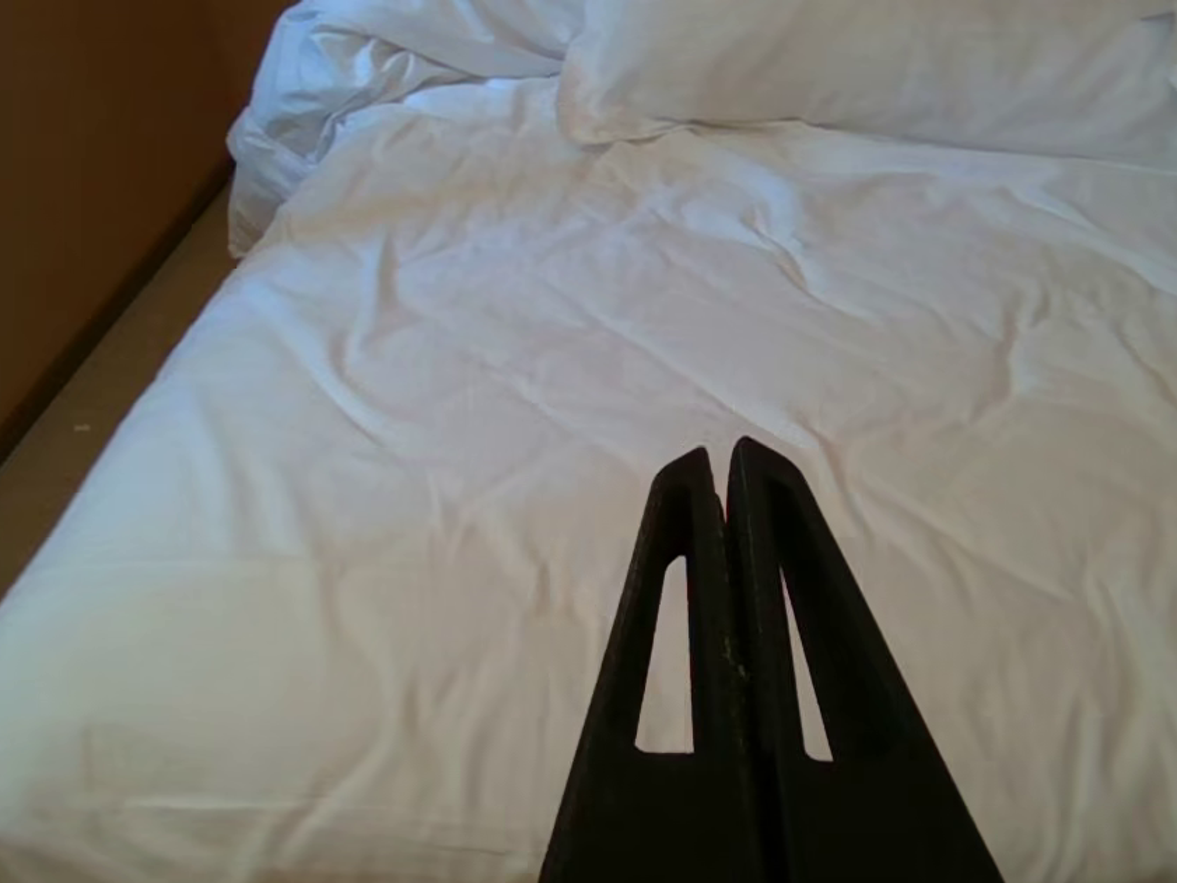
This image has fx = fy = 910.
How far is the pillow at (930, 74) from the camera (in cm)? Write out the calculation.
Real span ≈ 64.8 cm
Edges: (567, 57), (1168, 86)
Span in the image = √((1168 - 567)² + (86 - 57)²) = 602 px
Depth = focal length × real span / span in the image = 910 × 64.8 / 602 = 98.0 cm
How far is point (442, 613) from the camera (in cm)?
53.2
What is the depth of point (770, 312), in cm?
76.1
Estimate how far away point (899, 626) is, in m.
0.52
